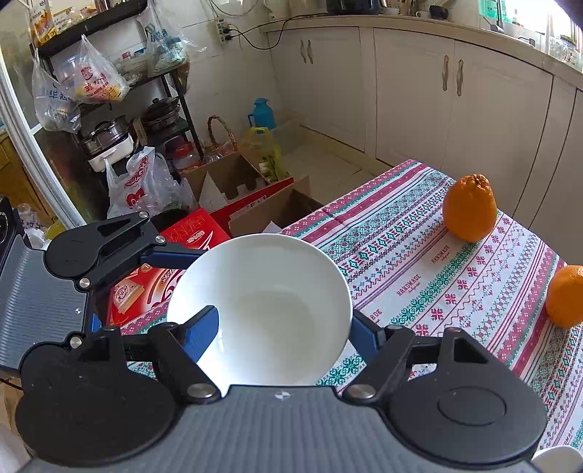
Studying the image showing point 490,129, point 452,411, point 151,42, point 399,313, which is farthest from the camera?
point 151,42

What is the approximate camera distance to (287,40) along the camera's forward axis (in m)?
1.237

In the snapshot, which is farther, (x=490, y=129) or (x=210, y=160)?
(x=210, y=160)

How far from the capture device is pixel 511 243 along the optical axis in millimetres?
297

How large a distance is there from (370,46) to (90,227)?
122.6 centimetres

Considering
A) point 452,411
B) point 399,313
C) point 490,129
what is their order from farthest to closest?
point 490,129 → point 399,313 → point 452,411

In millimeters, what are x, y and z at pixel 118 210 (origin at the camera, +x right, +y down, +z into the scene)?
(-750, -180, 1078)

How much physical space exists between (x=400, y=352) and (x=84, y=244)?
0.188 metres

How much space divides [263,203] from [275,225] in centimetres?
7.6

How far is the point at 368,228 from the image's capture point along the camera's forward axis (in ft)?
1.171

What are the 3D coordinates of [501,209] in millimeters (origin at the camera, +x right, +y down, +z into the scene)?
(844, -157, 787)

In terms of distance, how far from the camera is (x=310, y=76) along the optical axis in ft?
4.283

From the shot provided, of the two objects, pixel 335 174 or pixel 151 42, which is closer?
pixel 151 42

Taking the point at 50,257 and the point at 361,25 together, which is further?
the point at 361,25

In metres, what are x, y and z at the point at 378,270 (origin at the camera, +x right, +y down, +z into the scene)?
(0.116, 0.025, 0.313)

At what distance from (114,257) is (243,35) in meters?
1.707

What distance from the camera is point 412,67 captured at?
78.5 centimetres

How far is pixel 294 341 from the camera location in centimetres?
15.4

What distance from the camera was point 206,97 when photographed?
1408mm

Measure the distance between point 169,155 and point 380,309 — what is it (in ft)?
4.620

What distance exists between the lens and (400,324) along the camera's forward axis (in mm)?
263

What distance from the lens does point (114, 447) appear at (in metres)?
0.034

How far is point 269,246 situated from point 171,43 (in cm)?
114.0
